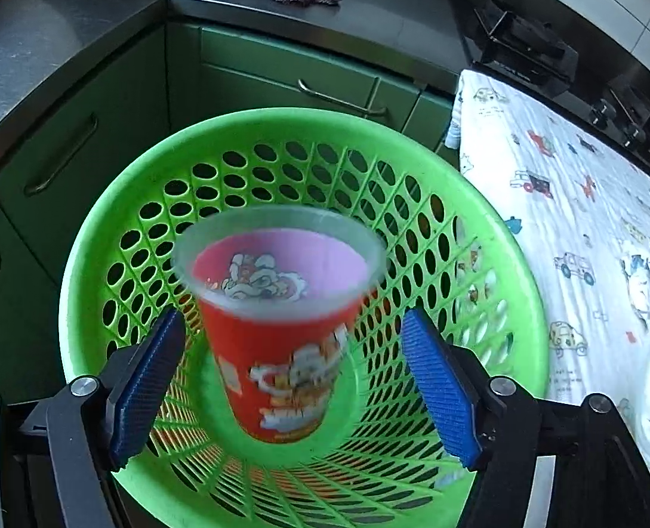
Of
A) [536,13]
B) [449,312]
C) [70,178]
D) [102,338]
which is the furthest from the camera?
[536,13]

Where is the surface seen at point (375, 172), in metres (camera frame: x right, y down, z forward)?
(0.039, -0.068, 0.269)

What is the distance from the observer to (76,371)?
12.3 cm

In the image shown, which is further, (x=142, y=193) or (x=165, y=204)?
(x=165, y=204)

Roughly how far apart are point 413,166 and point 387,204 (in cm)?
4.1

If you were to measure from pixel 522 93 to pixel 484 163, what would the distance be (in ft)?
0.61

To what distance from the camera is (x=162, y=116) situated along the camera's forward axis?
52.6cm

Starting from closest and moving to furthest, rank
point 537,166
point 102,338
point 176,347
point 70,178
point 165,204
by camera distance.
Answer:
1. point 176,347
2. point 102,338
3. point 165,204
4. point 537,166
5. point 70,178

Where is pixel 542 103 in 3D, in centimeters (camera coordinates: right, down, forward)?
(32.5, -21.9, 43.1)

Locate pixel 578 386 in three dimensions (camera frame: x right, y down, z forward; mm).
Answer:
(174, 90, 199)

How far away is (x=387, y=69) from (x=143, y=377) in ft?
1.57

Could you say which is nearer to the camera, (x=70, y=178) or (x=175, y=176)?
(x=175, y=176)

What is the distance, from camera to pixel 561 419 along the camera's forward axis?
0.228 feet

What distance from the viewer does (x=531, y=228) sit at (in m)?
0.26

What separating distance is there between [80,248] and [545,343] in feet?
0.85

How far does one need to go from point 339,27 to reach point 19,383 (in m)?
0.61

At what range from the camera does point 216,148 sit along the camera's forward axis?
0.726ft

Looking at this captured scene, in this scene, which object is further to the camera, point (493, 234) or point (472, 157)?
point (472, 157)

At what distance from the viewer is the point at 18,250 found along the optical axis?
0.942ft

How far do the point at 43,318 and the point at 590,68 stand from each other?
1.31 meters

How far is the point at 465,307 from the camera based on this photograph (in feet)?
0.84

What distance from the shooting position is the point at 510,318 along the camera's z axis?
0.705 ft

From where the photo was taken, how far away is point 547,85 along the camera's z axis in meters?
0.49
